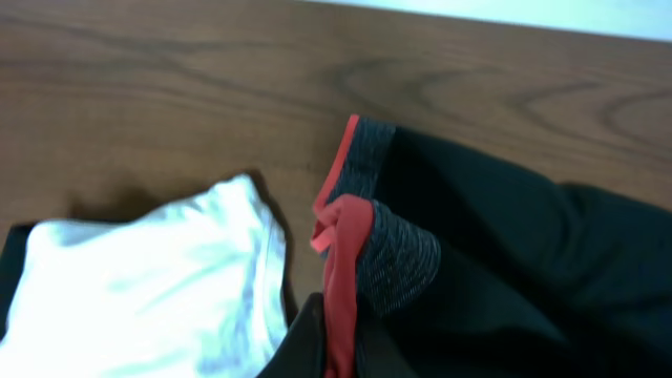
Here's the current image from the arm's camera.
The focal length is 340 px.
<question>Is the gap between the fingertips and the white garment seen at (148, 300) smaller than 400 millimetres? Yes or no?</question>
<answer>Yes.</answer>
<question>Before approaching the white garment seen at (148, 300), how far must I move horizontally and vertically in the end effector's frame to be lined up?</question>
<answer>134 millimetres to the left and 104 millimetres down.</answer>
